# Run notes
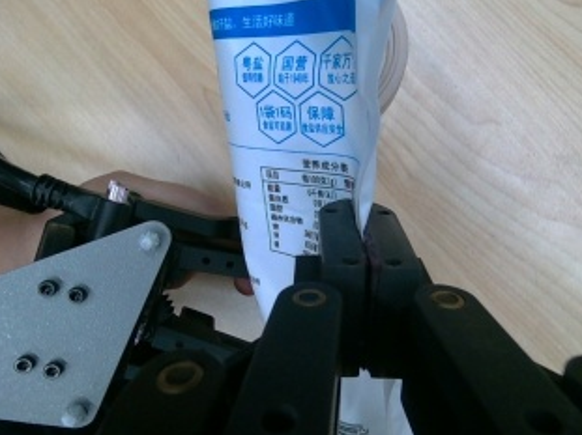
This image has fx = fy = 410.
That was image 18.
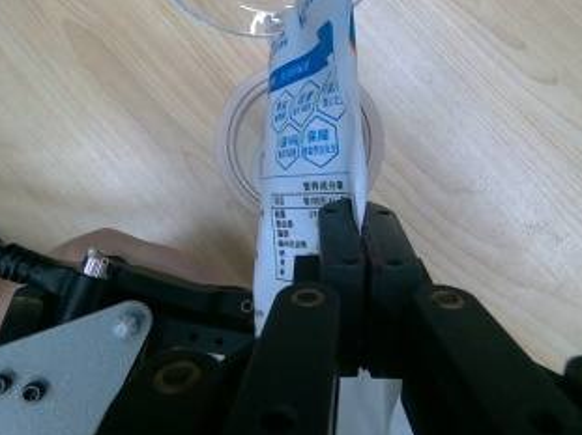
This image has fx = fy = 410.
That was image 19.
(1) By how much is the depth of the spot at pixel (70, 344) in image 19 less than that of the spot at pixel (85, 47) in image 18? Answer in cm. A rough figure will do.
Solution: 18 cm
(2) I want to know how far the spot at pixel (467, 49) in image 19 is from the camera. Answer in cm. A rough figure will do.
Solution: around 27 cm
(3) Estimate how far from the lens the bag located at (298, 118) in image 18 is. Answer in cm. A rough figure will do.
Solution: around 11 cm
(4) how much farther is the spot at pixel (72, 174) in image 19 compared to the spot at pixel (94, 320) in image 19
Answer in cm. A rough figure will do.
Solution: around 17 cm
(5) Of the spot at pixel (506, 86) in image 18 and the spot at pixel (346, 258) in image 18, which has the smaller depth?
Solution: the spot at pixel (346, 258) in image 18
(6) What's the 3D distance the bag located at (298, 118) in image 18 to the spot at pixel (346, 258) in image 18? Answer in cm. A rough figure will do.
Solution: around 5 cm
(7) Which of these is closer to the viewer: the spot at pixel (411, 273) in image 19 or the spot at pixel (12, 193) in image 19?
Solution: the spot at pixel (411, 273) in image 19
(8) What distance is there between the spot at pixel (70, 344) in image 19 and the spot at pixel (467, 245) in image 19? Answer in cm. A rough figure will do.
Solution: around 24 cm
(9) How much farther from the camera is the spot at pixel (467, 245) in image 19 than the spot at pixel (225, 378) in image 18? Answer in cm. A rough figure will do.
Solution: 21 cm
